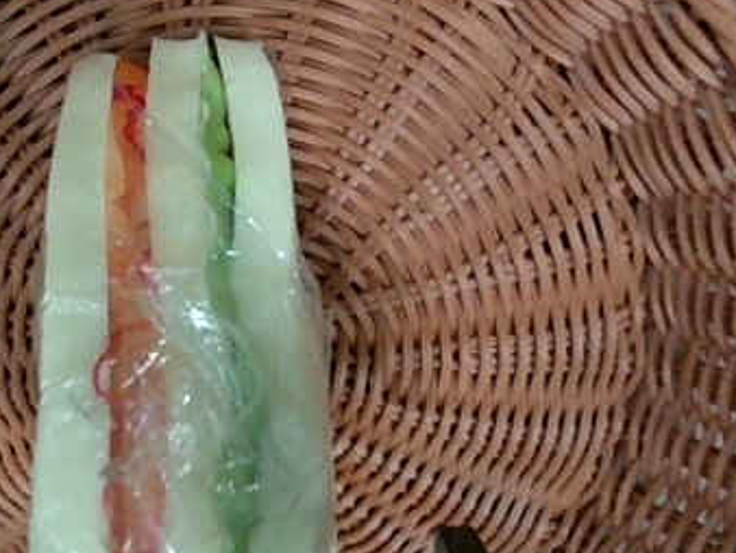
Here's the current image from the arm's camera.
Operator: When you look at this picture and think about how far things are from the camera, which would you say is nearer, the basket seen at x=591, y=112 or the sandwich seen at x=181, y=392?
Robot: sandwich
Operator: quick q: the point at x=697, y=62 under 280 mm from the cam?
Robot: yes
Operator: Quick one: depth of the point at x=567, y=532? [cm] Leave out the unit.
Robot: 24.1
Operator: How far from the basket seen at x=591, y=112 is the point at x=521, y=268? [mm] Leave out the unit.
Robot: 42
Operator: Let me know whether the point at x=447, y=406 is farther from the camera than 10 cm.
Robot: yes
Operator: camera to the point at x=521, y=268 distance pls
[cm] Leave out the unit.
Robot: 21.6
